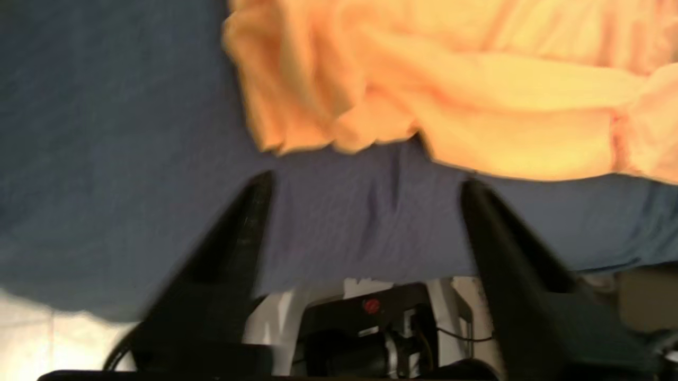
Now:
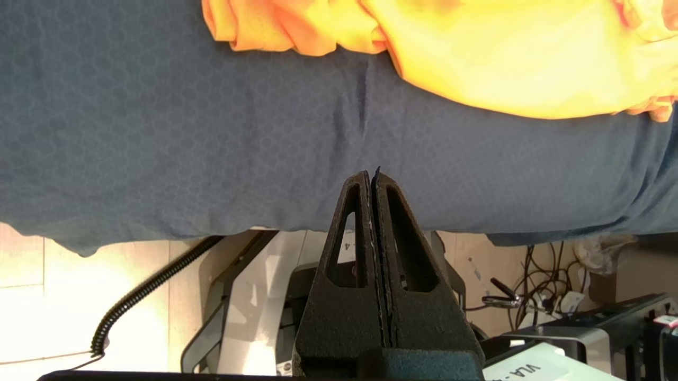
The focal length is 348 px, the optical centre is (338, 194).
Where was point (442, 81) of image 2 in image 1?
[471, 157]
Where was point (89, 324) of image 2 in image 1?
[97, 359]
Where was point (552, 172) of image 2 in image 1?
[569, 225]
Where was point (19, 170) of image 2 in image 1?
[68, 275]
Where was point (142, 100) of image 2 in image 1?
[188, 202]
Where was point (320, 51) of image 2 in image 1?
[360, 146]
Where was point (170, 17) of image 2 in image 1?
[217, 123]
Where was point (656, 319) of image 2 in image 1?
[670, 358]
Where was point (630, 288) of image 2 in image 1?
[633, 306]
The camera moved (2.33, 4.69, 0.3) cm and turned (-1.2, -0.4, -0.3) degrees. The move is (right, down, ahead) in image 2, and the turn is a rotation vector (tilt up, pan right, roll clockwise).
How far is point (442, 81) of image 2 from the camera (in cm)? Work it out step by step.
In image 1: (471, 157)
Lens distortion: small
Without the rotation = (471, 157) rotated by (1.2, 0.4, 0.3) degrees = (474, 150)
Parallax in y = 150 − 81 = 69 px
Pixels from centre = 150 − 194 = -44 px
Depth = (focal length × move down − pixels from centre × move ahead) / parallax = (348 × 4.69 − (-44) × 0.3) / 69 = (1632.12 − (-13.2)) / 69 = 1645.32 / 69 = 23.8 cm
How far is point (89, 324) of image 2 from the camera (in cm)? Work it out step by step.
In image 1: (97, 359)
Lens distortion: small
Without the rotation = (97, 359) rotated by (1.2, 0.4, 0.3) degrees = (102, 348)
Parallax in y = 348 − 324 = 24 px
Pixels from centre = 348 − 194 = 154 px
Depth = (focal length × move down − pixels from centre × move ahead) / parallax = (348 × 4.69 − 154 × 0.3) / 24 = (1632.12 − 46.2) / 24 = 1585.92 / 24 = 66.1 cm
